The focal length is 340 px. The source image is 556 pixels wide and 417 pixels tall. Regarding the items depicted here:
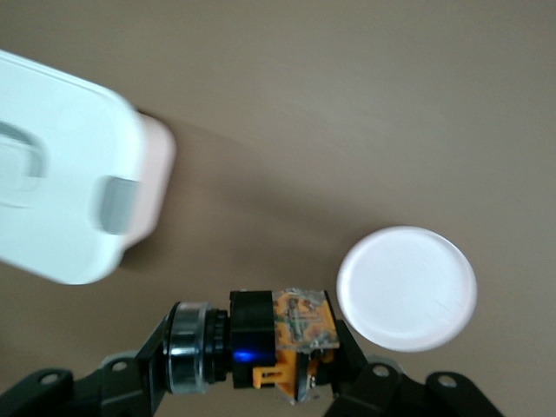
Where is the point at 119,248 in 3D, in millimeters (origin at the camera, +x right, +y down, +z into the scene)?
(-193, 47, 403)

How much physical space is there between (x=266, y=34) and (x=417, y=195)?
310mm

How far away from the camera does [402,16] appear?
17.31 inches

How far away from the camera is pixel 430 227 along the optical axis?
0.476 metres

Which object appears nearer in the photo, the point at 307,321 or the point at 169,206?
the point at 307,321

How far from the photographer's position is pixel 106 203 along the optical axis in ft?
1.229

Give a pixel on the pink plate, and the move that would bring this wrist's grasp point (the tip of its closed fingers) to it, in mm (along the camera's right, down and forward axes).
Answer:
(407, 289), offset (199, 57, 329)

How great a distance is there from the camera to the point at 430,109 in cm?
45.2

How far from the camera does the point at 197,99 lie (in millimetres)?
499

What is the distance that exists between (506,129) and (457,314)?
264mm

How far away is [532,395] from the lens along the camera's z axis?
49.1 centimetres

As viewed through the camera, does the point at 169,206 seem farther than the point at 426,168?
Yes

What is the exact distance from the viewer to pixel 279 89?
47.9 cm

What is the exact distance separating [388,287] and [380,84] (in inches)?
11.43

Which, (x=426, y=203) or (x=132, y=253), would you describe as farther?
(x=132, y=253)

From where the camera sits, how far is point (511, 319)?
1.571 feet

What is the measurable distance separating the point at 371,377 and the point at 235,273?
442 mm

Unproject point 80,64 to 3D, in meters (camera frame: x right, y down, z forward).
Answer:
(-0.311, -0.227, 0.519)
